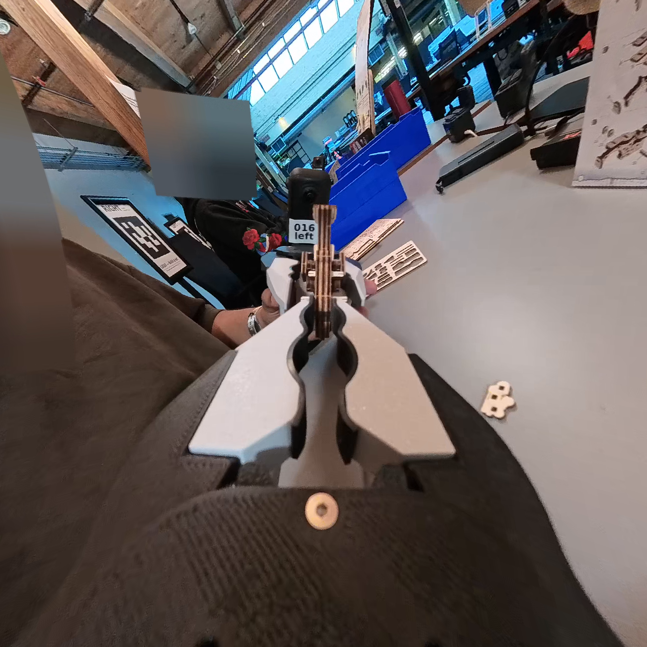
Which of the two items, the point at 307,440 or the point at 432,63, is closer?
the point at 307,440

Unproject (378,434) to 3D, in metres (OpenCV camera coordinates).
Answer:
(0.014, 0.028, 0.068)

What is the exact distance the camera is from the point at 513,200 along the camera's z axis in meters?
0.335

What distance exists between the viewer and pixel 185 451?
0.209 feet

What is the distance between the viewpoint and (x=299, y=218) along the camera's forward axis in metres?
0.310

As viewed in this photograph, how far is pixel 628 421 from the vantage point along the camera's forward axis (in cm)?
13.3

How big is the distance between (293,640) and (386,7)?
1.945m

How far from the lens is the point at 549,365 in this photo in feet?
0.572

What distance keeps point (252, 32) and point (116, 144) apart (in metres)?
2.965

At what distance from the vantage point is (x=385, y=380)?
83 millimetres

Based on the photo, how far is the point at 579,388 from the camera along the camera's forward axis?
0.155m

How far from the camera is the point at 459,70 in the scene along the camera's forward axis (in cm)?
255.1

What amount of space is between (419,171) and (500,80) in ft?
9.707

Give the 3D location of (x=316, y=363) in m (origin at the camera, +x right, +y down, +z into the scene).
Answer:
(-0.009, 0.051, 0.352)

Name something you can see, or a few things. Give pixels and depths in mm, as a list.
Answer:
- printed paper sheet (616,105): 229 mm
- grey table (525,297): 223 mm
- layered wooden model (322,276): 167 mm

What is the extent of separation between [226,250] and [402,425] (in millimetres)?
1150

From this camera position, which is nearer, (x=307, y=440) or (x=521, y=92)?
(x=307, y=440)
